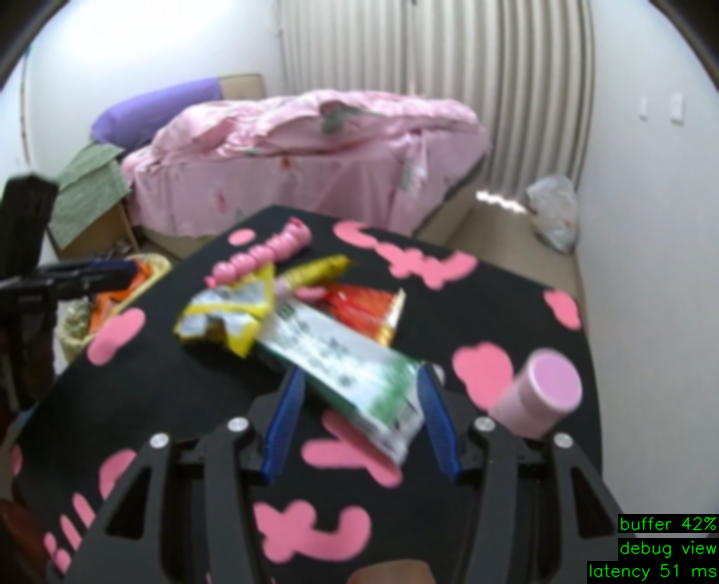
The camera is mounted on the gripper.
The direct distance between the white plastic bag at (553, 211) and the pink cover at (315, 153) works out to 144.8 centimetres.
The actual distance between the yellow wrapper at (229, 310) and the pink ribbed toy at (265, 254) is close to 12.3 centimetres.
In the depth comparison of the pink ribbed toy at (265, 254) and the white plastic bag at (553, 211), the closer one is the pink ribbed toy.
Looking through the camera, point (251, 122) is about 60.8 centimetres away.
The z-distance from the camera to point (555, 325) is 28.2 centimetres.
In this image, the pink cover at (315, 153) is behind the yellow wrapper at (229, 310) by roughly 27.7 centimetres.
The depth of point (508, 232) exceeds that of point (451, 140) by 69.3 centimetres.
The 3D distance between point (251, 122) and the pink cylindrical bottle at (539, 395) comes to 83.3 centimetres.
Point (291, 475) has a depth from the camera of 15.6 centimetres.
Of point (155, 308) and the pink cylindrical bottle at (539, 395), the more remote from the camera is point (155, 308).
